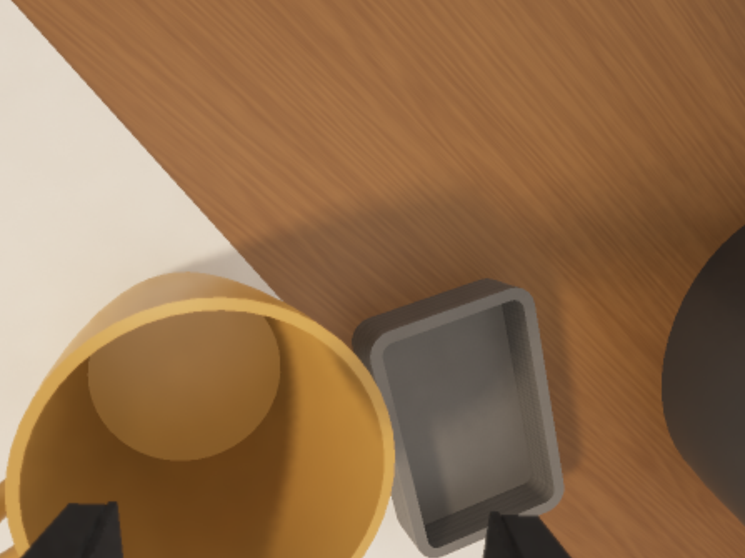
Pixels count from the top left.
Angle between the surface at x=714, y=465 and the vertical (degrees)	13°
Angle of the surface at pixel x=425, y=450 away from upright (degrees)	90°
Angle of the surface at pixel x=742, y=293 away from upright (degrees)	14°
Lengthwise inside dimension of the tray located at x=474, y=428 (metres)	0.09 m
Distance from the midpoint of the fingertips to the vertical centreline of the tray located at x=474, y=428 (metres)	0.11 m
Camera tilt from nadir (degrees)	23°
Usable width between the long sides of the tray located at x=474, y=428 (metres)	0.06 m
